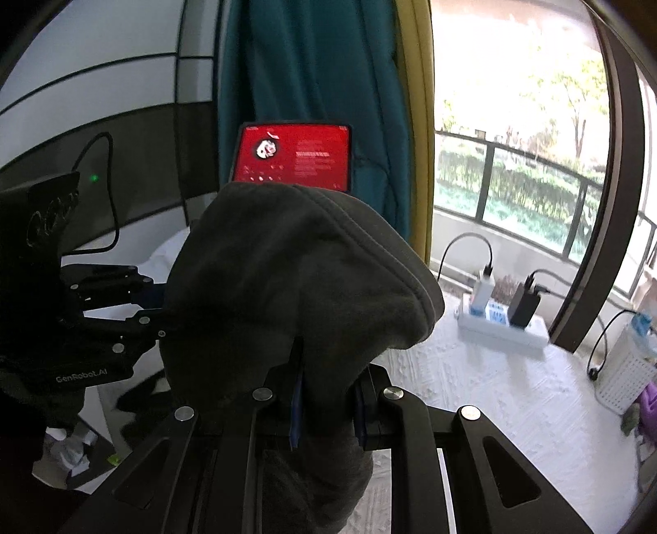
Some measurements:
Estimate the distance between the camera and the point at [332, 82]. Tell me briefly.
Maybe 17 inches.
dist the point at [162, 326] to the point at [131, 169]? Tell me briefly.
Approximately 18 inches.
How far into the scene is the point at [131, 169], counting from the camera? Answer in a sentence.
It's roughly 15 inches from the lens.
